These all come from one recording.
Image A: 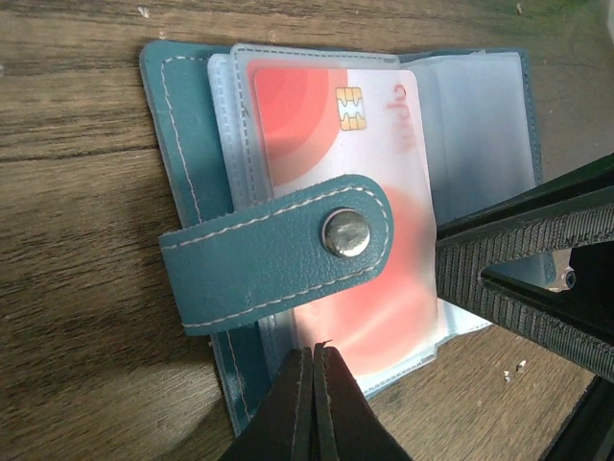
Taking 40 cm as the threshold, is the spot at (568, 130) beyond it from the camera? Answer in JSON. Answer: {"value": false}
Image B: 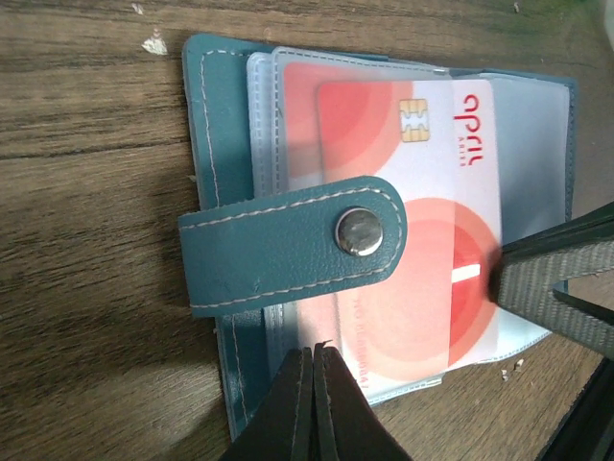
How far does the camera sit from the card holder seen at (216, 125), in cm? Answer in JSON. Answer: {"value_cm": 8.5}
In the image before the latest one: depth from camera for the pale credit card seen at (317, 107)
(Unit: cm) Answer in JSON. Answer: {"value_cm": 9.4}
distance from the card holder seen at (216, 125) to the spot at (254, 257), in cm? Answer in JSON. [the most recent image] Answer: {"value_cm": 3.4}
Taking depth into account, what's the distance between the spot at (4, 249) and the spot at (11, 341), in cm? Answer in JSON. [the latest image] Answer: {"value_cm": 1.6}
